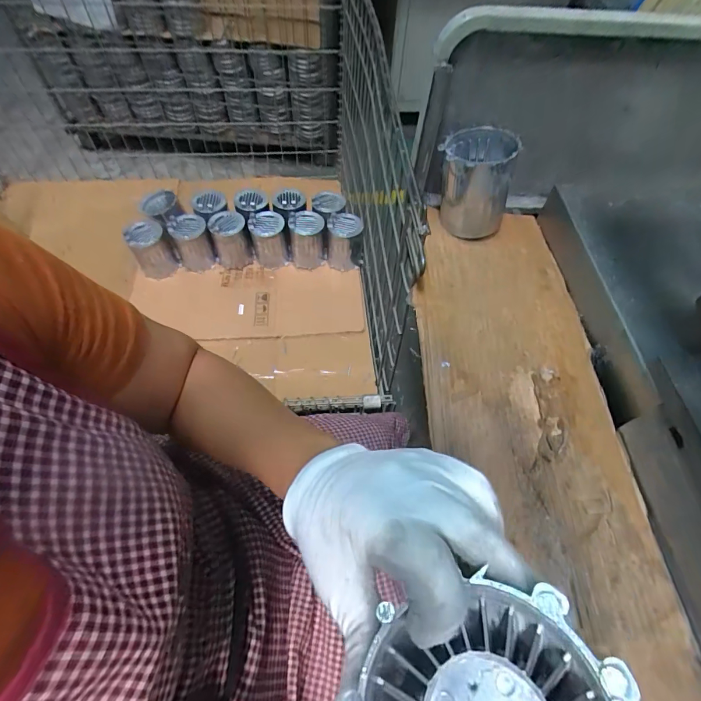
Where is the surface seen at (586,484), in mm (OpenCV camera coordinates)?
(231, 132, 391)

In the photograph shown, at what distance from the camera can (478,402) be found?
42.7cm

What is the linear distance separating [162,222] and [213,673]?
93.6 centimetres

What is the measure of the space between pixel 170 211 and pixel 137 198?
428 mm

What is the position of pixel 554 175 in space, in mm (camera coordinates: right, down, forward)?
(353, -302, 688)

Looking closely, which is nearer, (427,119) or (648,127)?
(427,119)

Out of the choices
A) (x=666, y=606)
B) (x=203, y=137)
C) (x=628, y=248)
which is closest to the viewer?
(x=666, y=606)

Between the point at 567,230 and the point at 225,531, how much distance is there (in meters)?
0.586

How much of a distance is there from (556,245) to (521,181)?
19.8 cm

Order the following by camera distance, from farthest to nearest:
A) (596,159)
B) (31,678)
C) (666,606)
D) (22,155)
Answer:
1. (22,155)
2. (596,159)
3. (666,606)
4. (31,678)

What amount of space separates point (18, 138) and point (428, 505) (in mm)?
1747

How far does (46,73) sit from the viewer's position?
152.6 cm

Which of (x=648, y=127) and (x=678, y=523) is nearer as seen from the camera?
(x=678, y=523)

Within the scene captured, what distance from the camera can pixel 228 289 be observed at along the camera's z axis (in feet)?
3.304

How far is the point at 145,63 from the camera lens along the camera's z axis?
55.19 inches

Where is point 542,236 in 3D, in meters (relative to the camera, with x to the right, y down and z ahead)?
(0.288, -0.170, 0.597)

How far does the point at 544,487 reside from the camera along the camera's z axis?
38.8 cm

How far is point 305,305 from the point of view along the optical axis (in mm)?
1012

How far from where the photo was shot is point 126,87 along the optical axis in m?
1.510

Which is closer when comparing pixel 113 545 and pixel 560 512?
pixel 113 545

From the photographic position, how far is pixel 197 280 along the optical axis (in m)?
1.027

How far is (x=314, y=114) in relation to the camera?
1.476 meters

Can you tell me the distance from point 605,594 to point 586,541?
42 millimetres
